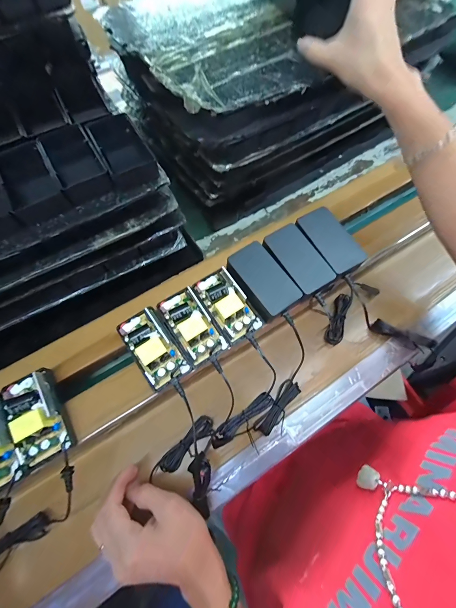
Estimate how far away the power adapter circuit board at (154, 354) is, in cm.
31.3
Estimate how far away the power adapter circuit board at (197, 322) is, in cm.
32.6
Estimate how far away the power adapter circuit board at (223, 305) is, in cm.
33.5
